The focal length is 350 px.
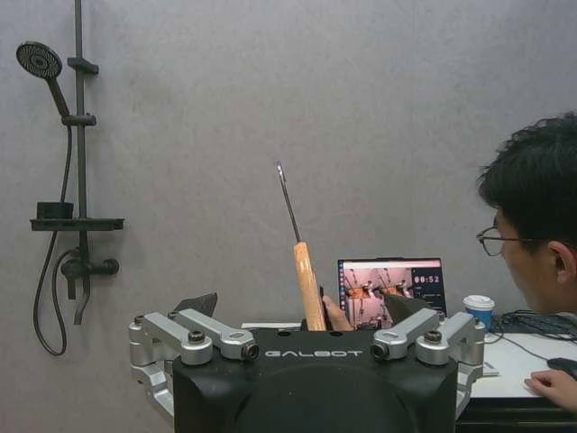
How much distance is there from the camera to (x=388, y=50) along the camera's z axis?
4.226 ft

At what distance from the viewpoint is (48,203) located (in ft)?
3.939

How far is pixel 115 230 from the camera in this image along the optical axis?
1322 millimetres

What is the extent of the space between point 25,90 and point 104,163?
393 millimetres

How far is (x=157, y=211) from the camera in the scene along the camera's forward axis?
1.318 m

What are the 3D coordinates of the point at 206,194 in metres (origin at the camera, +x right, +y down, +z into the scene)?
(-0.292, -0.090, 1.315)

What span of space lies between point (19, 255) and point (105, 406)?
26.13 inches

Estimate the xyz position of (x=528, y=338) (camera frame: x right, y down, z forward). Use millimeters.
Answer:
(789, 389, 1132)

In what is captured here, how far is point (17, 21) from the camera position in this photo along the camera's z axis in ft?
4.214

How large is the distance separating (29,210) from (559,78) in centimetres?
203.3

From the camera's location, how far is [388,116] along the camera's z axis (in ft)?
4.266

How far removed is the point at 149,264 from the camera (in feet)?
4.356

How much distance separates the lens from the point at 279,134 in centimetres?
130.4

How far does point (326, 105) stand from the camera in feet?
4.259

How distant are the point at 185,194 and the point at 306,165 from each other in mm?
464

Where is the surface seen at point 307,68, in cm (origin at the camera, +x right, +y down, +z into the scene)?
(8.5, -55.2, 129.1)

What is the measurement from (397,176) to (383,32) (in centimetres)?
52.6

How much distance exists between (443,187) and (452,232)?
0.173 m
